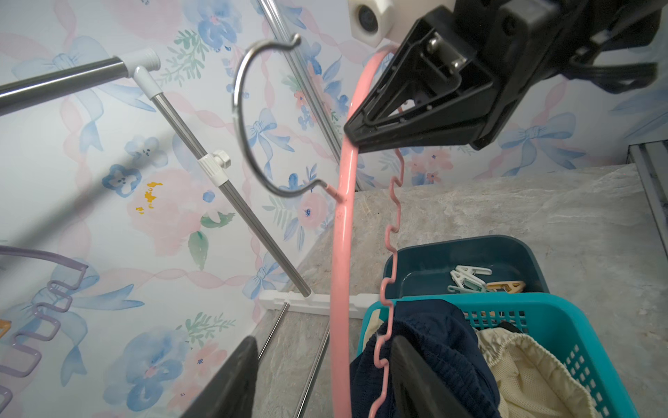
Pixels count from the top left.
Q1. tcp to the teal basket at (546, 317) along the approach axis, how far
I need it in centimetres.
A1. 13.3 cm.

Q2. Give the horizontal offset in the image from the fingertips to the teal basket. I need it in centimetres.
A2. Right: 25.9 cm.

